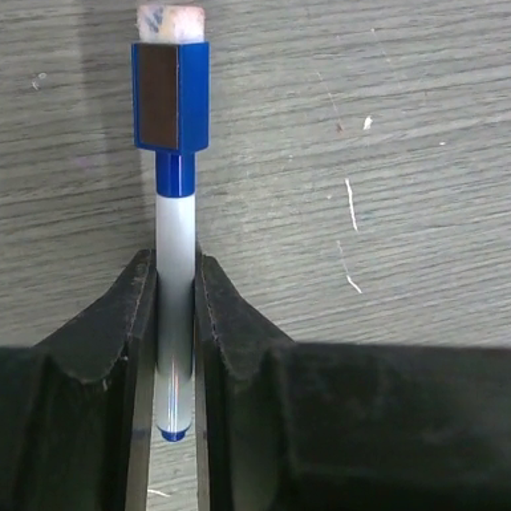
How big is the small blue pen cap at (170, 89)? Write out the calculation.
Physical size ≈ 2.2 cm
Edges: (170, 44), (170, 151)
Size in the image = 151 - 44 = 107 px
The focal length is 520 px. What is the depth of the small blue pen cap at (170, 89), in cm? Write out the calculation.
Distance = focal length × physical size / size in the image = 520 × 2.2 / 107 = 10.7 cm
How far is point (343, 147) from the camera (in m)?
0.152
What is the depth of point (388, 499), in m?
0.029
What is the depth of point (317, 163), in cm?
15.2
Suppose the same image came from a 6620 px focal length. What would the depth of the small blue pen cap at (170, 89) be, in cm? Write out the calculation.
Distance = focal length × physical size / size in the image = 6620 × 2.2 / 107 = 136.1 cm
